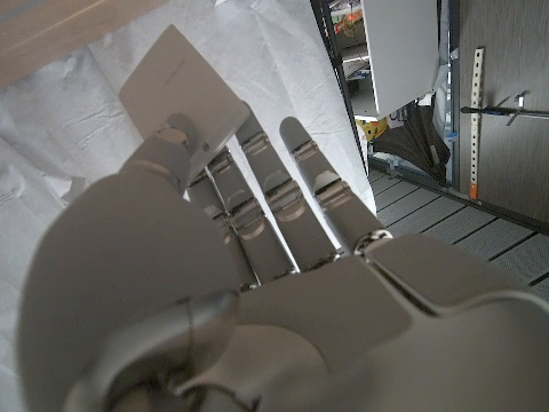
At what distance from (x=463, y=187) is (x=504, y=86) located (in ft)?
2.608

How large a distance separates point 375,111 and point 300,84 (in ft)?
4.267

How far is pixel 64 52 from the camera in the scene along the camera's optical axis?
522 mm

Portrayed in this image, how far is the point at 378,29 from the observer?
156.1cm

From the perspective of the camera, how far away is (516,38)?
4.876 feet

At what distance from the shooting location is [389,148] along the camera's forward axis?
8.855ft

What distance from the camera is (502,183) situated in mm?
1946

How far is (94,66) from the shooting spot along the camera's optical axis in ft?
1.944

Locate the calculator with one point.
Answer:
(182,82)

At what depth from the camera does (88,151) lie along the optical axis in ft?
2.081

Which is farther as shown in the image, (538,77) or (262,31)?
(538,77)

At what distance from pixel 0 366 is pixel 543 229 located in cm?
290.5

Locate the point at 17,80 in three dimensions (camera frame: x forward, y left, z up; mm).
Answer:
(529, 596, 268)

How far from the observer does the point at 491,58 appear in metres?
1.620

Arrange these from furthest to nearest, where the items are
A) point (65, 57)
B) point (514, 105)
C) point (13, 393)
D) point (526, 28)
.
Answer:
point (514, 105), point (526, 28), point (13, 393), point (65, 57)

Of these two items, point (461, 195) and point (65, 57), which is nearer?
point (65, 57)

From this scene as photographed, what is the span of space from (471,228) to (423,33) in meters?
1.325

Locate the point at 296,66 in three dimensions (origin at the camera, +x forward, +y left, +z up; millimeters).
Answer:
(751, -59, 364)
